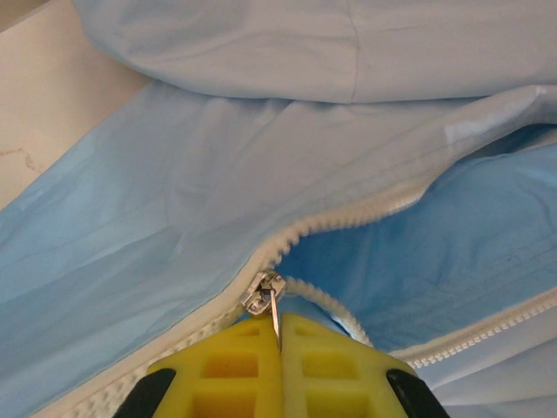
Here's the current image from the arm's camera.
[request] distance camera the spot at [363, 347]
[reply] 72 mm
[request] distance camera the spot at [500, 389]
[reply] 195 mm
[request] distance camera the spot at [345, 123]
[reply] 257 mm
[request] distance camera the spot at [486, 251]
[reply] 202 mm
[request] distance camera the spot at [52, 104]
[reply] 335 mm
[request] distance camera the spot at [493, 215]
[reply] 207 mm
